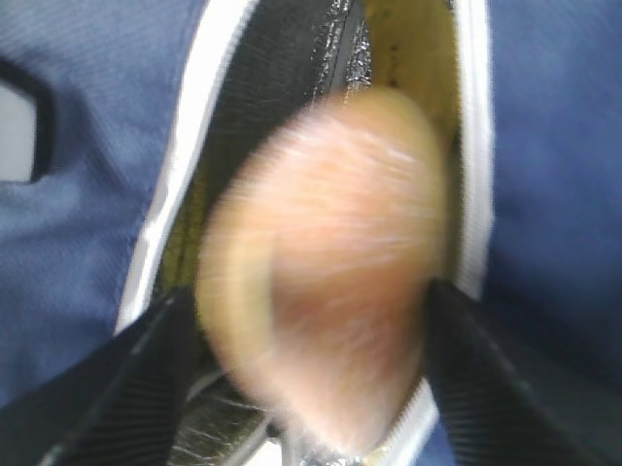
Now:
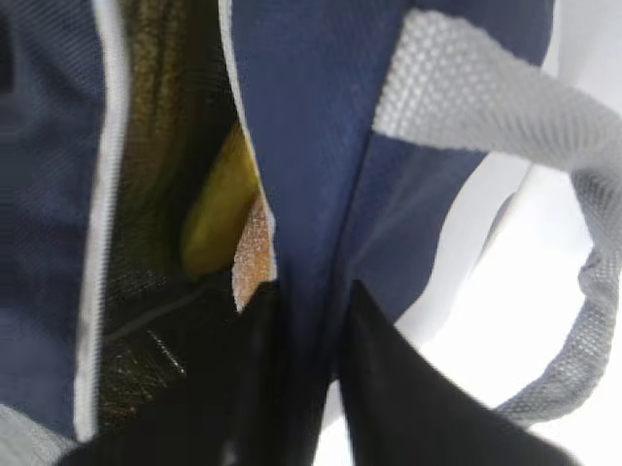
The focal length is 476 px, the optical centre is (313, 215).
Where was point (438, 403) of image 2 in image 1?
on the gripper
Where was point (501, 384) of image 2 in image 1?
out of view
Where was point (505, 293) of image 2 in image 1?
out of view
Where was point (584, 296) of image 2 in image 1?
out of view
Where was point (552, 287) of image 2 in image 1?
out of view
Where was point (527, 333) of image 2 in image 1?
out of view
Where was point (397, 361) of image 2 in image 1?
on the gripper
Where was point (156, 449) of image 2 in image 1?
on the gripper
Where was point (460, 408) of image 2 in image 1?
on the gripper
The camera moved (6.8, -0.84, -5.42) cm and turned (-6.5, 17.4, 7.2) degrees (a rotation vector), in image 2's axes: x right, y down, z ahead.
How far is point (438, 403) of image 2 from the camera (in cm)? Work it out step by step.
Match in image 1: it moves with the camera, so can't triangulate
Depth by eye ≈ 7.0 cm
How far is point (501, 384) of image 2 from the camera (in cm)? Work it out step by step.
Match in image 1: out of view, so can't triangulate
Depth by eye ≈ 28.2 cm
